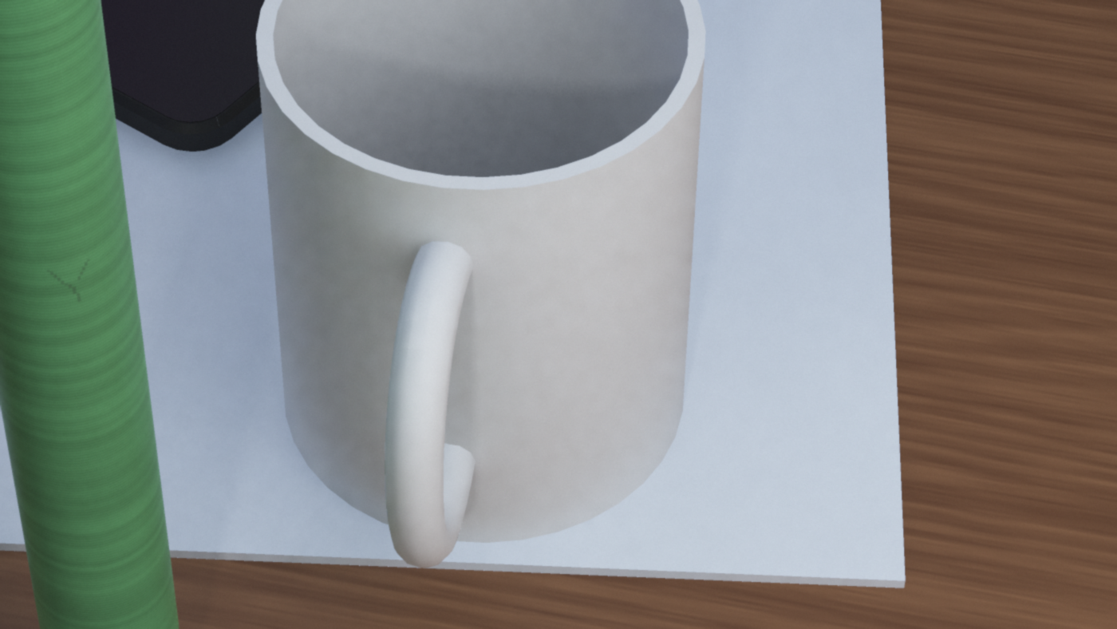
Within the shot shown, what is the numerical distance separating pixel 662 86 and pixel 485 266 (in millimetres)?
64

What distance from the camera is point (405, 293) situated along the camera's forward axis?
52.4 cm

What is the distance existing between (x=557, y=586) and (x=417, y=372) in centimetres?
8.4

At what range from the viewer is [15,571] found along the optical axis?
1.919 ft

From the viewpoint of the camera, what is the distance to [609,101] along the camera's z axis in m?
0.60

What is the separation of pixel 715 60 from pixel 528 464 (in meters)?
0.14

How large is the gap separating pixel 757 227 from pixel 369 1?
10.9 centimetres

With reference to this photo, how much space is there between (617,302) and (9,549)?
0.13m

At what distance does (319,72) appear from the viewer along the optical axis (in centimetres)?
58.1

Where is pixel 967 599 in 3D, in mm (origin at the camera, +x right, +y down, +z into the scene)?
(77, 54, 583)

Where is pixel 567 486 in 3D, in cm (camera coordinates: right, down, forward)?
(0.2, 3.2, 58.2)

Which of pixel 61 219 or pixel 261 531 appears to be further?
pixel 261 531

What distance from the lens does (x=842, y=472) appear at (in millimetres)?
602

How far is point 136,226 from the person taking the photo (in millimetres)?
646

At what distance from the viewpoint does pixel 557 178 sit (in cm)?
52.3

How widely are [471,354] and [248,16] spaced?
0.515 feet

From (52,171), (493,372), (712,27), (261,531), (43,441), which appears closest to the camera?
(52,171)

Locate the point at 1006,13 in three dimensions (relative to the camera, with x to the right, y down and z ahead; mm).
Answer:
(101, -68, 699)

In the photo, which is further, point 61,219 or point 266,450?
point 266,450

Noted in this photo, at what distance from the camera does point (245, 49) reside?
0.67 meters

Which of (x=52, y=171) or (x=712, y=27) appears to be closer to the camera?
(x=52, y=171)

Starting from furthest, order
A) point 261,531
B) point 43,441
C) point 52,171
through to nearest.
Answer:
point 261,531
point 43,441
point 52,171

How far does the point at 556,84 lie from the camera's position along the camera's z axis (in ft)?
1.98
